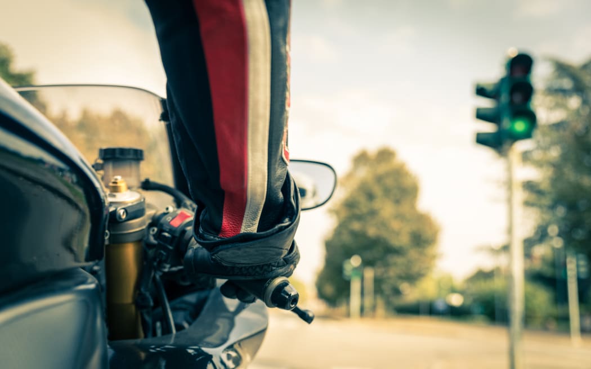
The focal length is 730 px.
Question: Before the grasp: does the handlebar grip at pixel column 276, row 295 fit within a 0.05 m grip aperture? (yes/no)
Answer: Yes.

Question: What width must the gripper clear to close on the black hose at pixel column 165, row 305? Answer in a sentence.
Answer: It measures about 0.011 m.

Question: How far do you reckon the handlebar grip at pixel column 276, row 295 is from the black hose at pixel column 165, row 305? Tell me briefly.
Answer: Somewhere around 0.254 m.

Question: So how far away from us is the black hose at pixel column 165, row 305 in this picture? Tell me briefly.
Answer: 1.019 m.

